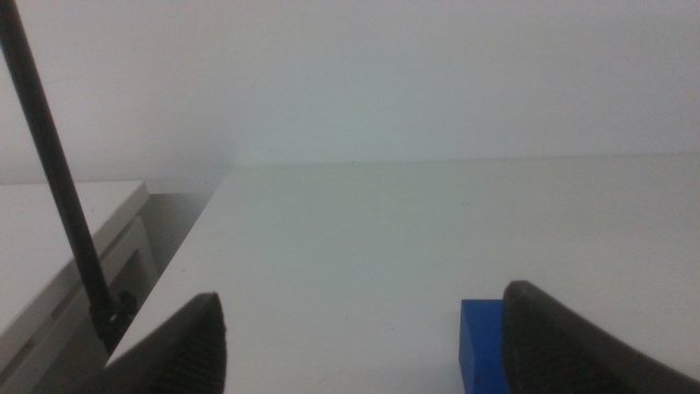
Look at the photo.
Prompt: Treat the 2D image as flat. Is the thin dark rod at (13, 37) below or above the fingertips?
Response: Above.

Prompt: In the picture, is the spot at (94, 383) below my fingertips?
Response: Yes.

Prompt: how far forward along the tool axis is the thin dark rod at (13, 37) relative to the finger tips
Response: 28.9 cm.

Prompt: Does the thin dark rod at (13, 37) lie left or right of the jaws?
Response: Left.

